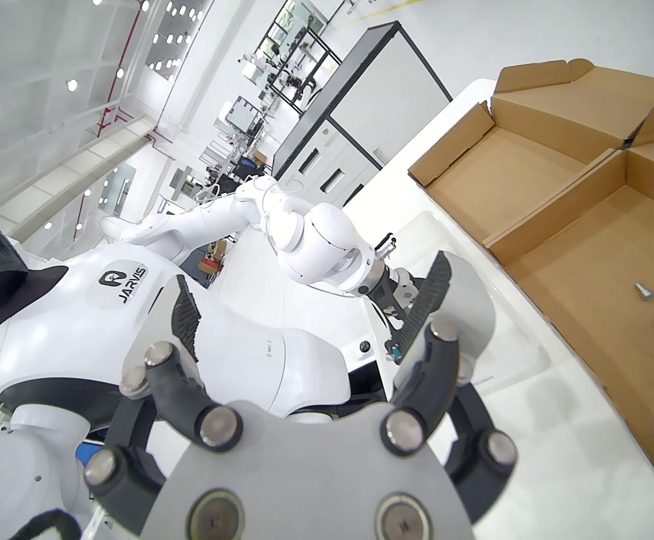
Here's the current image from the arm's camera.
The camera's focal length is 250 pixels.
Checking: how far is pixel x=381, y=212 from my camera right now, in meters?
0.746 meters.
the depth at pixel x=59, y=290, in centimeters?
34.1 centimeters.
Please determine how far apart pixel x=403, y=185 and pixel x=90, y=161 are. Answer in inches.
234.0 inches.
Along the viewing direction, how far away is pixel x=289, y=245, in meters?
0.309 meters.
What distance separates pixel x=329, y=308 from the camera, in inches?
80.6 inches.
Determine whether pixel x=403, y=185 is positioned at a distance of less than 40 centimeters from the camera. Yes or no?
No.
